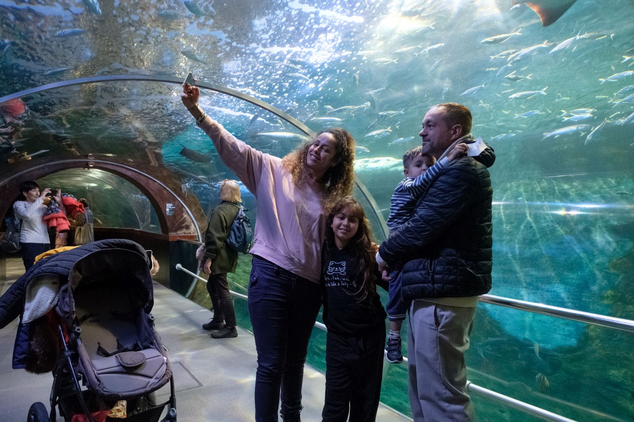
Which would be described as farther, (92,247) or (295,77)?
(295,77)

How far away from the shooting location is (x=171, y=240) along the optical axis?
30.1 ft

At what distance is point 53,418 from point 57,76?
3.45 meters

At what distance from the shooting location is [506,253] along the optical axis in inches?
545

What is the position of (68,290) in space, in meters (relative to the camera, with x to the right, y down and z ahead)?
(-1.26, 0.41, 1.95)

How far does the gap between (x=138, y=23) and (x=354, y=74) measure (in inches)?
137

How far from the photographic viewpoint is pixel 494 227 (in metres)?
14.9

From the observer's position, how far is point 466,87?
927 cm

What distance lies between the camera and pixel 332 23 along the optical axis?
14.7 feet

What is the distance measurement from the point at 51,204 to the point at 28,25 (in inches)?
125

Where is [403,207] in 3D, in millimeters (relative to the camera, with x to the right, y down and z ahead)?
(372, -15, 1660)

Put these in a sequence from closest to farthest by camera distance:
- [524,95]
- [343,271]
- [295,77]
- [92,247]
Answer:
[343,271] < [92,247] < [295,77] < [524,95]

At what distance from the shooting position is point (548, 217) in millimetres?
13086

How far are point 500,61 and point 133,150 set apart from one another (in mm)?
8146

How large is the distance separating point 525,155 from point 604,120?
7.67 ft

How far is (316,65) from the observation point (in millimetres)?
5215

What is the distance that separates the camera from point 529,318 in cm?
1312

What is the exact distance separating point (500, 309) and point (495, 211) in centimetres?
347

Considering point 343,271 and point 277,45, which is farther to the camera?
point 277,45

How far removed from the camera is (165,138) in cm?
724

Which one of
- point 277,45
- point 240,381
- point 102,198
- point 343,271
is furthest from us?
point 102,198

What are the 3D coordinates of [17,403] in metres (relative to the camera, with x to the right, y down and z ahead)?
(-2.06, 1.33, 2.64)

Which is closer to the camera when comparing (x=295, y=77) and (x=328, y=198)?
(x=328, y=198)
